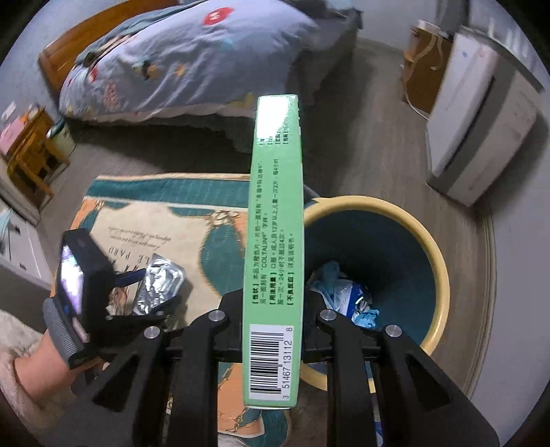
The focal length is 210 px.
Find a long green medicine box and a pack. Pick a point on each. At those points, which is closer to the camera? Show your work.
Long green medicine box: pixel (275, 241), depth ≈ 7.0 cm
Pack: pixel (158, 285), depth ≈ 24.2 cm
Depths: 7.0 < 24.2
Answer: long green medicine box
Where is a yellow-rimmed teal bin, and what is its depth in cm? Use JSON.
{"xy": [440, 275], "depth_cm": 21.9}
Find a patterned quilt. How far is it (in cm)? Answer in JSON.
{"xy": [193, 58], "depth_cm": 34.0}
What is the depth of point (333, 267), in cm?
42.2
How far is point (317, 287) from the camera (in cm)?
39.0
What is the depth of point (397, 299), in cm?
32.0
